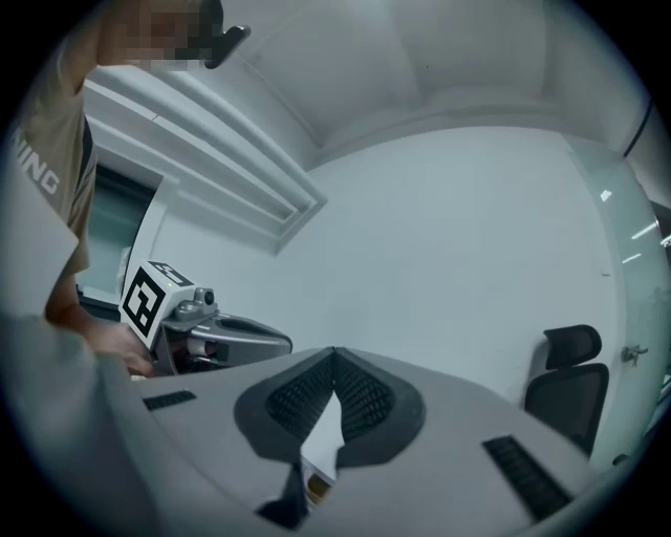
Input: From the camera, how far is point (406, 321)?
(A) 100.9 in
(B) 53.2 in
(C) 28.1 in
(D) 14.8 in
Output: (C)
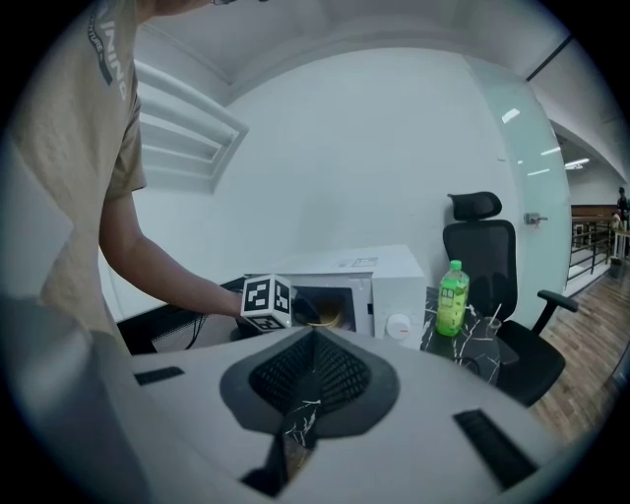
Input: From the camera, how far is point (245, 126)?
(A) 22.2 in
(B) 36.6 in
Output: (B)
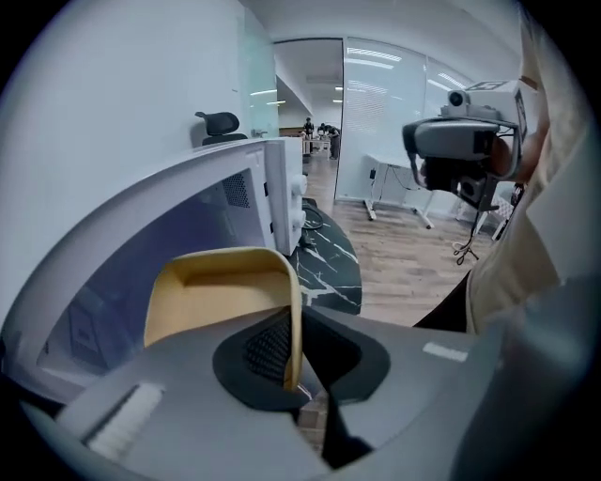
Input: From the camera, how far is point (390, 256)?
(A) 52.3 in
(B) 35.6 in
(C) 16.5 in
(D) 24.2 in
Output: (A)
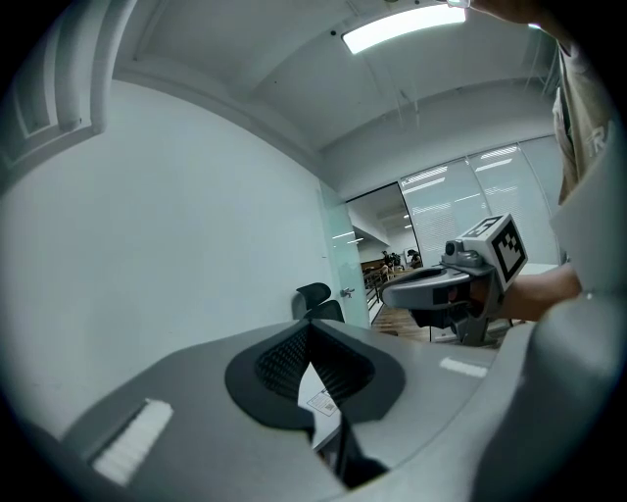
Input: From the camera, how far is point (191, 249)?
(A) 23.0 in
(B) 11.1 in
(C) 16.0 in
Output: (A)
